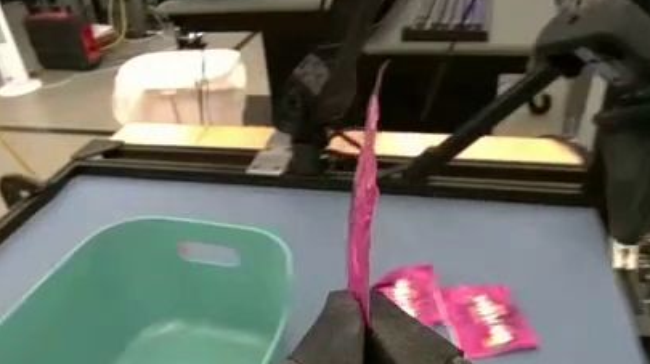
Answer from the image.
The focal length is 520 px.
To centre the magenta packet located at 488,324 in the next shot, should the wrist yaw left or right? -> right
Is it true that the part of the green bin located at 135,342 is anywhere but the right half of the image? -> yes
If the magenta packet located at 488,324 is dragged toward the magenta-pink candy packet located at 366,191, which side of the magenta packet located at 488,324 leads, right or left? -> left
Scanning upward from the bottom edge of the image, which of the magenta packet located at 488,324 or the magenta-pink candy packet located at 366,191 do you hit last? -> the magenta-pink candy packet
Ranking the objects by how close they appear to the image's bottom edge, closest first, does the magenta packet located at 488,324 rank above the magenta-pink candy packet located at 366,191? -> yes
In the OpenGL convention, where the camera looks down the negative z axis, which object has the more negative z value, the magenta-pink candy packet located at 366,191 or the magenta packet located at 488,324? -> the magenta packet
